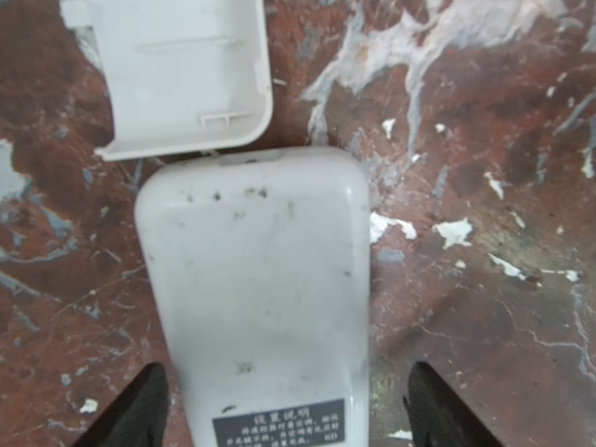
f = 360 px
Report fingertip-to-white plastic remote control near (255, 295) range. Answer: 2.9 cm
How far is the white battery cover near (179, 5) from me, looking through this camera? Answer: 7.5 cm
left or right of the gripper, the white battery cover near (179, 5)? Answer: left
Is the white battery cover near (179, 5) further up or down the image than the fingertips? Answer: up
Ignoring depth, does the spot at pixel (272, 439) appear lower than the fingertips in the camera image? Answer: yes
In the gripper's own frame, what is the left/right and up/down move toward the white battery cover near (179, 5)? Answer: 2.2 cm left / 8.5 cm up
